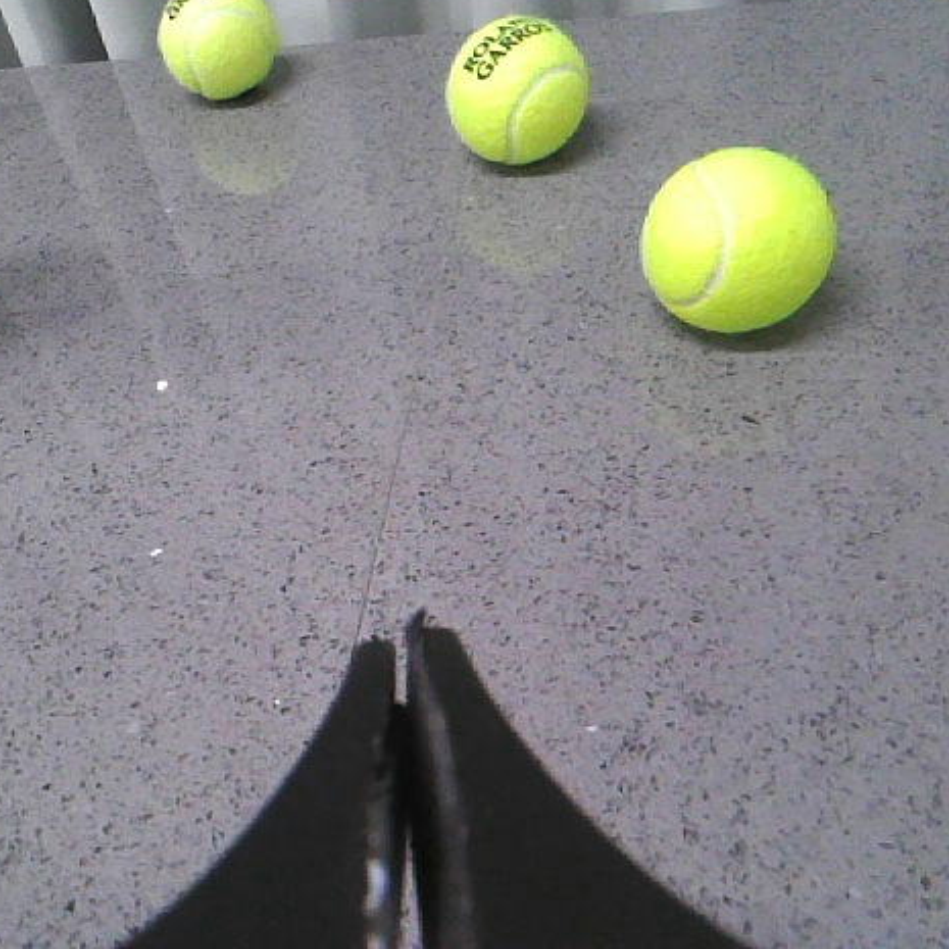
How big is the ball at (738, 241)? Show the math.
Actual size ≈ 6.5 cm
Endpoints: (738, 147), (738, 331)
Apparent size = 331 - 147 = 184 px
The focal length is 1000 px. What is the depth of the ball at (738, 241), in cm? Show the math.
Distance from the camera = focal length * actual size / apparent size = 1000 * 6.5 / 184 = 35.3 cm
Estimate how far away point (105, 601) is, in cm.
34.1
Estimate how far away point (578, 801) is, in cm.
26.6
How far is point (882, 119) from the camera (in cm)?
48.3
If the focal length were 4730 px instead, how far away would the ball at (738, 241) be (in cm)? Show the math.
Distance from the camera = focal length * actual size / apparent size = 4730 * 6.5 / 184 = 167.1 cm
